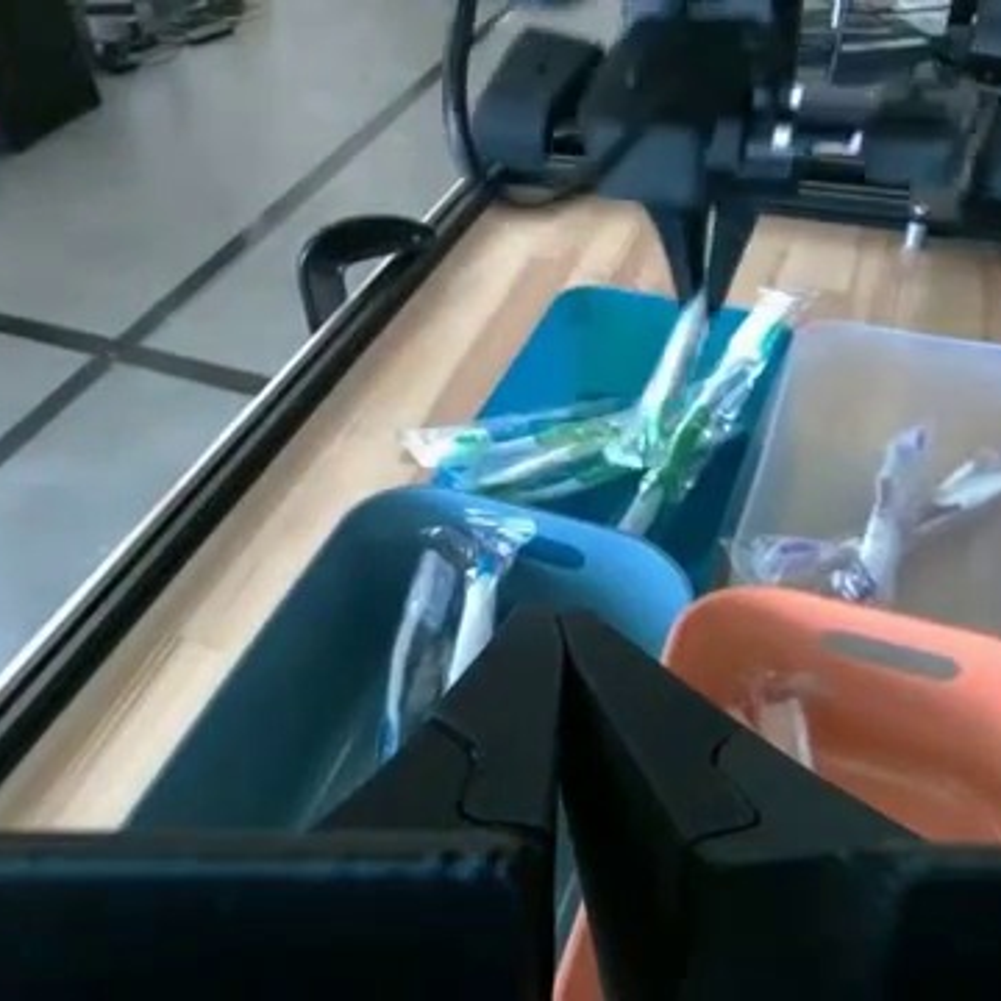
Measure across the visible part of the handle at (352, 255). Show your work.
Physical size ≈ 8.9 cm
Edge pixels: (301, 292), (405, 218)
Size in pixels = sqrt((405 - 301)^2 + (292 - 218)^2) = 128 px
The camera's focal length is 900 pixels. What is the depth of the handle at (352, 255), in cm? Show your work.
Distance from the camera = focal length * physical size / size in pixels = 900 * 8.9 / 128 = 62.6 cm
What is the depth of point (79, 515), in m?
1.757
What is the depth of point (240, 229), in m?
2.576
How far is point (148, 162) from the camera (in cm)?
298.3
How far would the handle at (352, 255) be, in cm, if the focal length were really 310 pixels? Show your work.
Distance from the camera = focal length * physical size / size in pixels = 310 * 8.9 / 128 = 21.6 cm
